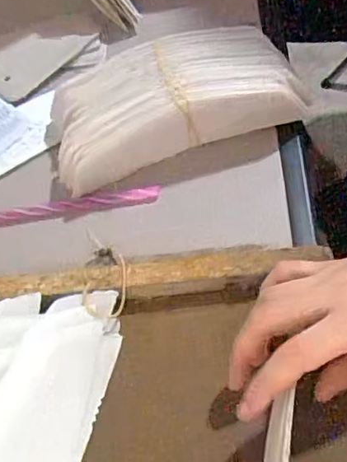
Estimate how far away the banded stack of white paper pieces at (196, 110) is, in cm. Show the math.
Edge pixels: (58, 177), (307, 91)
Real size ≈ 19.8 cm
Size in the image = √((307 − 58)² + (177 − 91)²) = 263 px
Focal length ≈ 550 px
Depth = focal length × real size ÷ size in the image = 550 × 19.8 ÷ 263 = 41.4 cm
